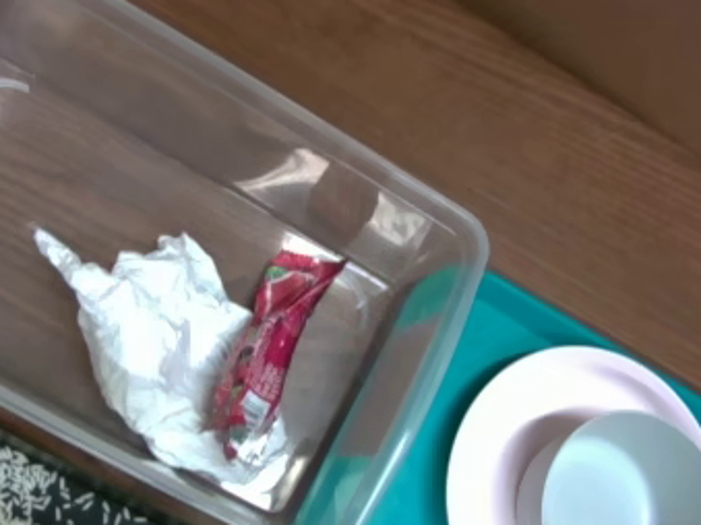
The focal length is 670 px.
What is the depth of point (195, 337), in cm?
36.2
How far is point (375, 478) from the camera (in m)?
0.304
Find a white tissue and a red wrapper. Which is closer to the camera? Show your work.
White tissue: pixel (162, 321), depth ~ 34.6 cm
Red wrapper: pixel (300, 275), depth ~ 39.7 cm
Comparison: 34.6 < 39.7
Closer to the camera: white tissue
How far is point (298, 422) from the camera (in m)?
0.396
